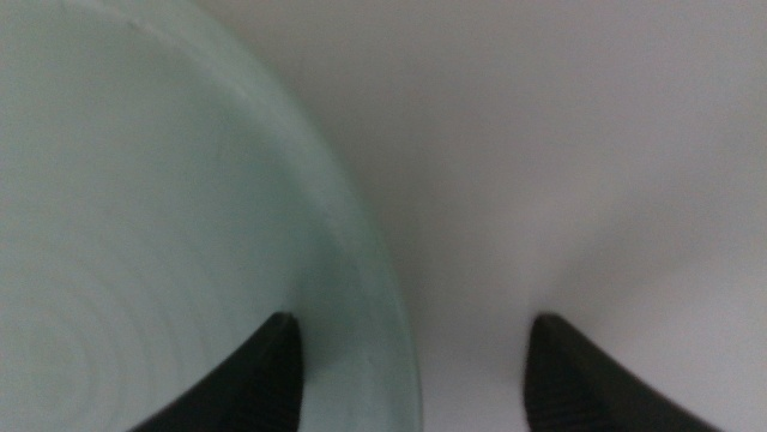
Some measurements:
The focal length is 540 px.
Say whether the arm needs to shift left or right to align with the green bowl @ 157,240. left
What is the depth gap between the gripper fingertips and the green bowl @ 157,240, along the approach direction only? 0.6 cm
